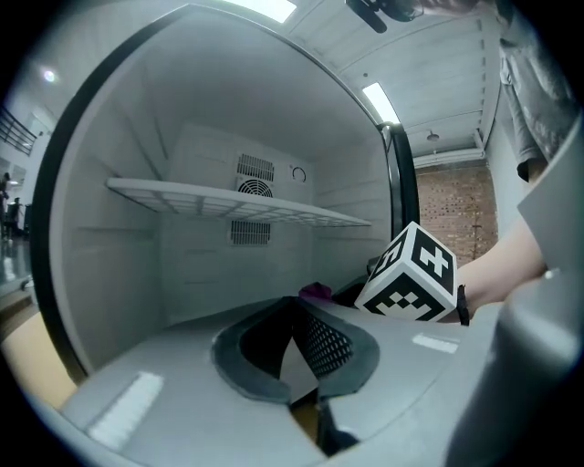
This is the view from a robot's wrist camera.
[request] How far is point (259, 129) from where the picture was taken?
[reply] 24.3 centimeters
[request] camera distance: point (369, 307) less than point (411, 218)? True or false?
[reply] true
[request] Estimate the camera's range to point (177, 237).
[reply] 20.2 centimeters
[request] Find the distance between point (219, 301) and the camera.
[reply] 24.3 centimeters
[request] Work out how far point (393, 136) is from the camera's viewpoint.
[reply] 21.9 centimeters
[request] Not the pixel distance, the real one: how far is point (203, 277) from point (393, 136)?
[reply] 48.5 centimeters
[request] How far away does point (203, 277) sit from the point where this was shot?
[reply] 22.8 centimeters
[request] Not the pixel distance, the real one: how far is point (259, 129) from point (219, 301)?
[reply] 36.3 centimeters
